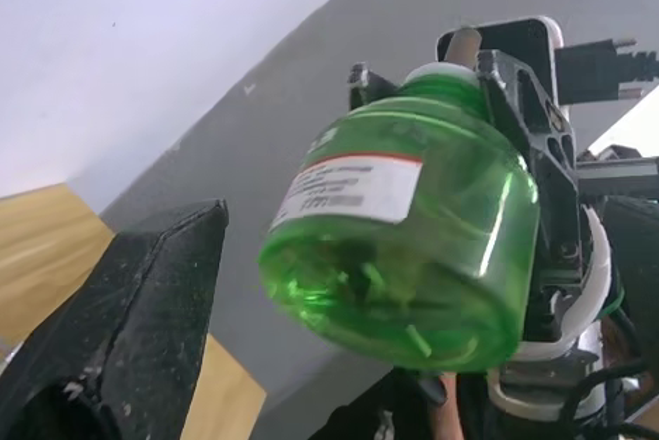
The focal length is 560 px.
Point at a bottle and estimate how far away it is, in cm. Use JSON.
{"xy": [396, 250], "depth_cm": 9.7}
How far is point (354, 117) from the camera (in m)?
0.124
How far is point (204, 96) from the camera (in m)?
0.663
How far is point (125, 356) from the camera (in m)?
0.064
